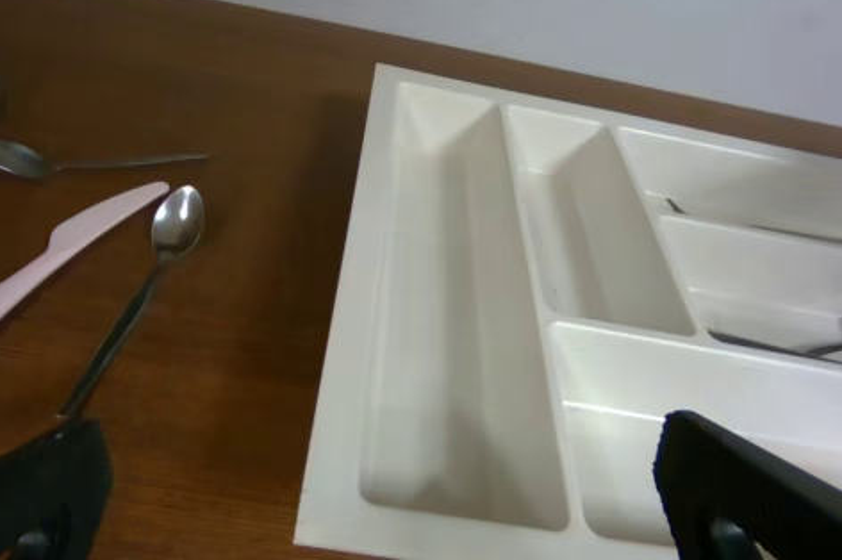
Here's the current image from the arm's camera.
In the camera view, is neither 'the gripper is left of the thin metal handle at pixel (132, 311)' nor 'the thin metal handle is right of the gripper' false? no
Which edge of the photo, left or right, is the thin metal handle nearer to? left
